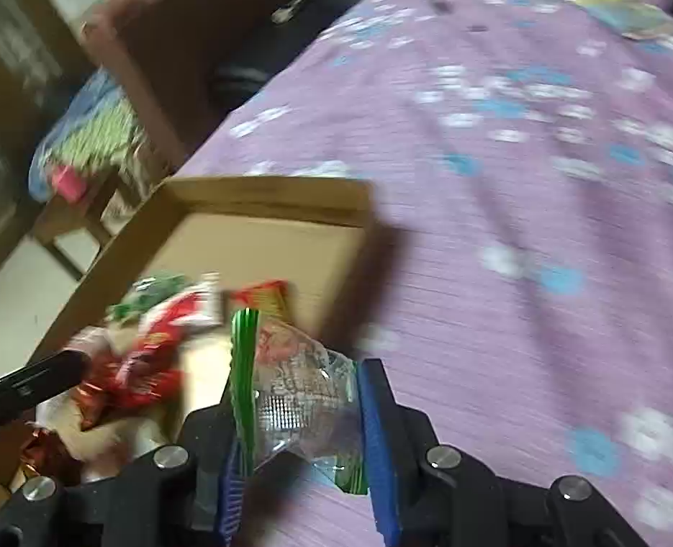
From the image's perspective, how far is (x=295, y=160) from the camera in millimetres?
365

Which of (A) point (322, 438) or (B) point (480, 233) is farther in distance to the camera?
(B) point (480, 233)

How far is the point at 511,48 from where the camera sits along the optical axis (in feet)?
1.235

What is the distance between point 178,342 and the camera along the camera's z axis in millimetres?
261

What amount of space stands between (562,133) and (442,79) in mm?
145

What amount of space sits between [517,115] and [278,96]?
0.256 m

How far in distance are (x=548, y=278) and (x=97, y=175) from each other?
145.3cm

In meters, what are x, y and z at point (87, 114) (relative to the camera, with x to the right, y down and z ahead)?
(-1.334, -0.860, 2.005)

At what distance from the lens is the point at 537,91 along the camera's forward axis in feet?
1.052

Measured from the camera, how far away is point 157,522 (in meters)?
0.061

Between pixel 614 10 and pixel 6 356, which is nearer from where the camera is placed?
pixel 614 10

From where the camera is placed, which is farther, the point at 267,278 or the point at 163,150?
the point at 163,150

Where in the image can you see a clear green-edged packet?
(304, 396)

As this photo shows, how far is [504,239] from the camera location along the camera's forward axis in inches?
9.54

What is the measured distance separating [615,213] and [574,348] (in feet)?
0.301

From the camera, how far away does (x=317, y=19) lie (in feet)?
4.415

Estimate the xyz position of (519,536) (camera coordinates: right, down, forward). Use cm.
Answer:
(3.3, 4.6, 6.3)

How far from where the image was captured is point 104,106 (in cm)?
195.6
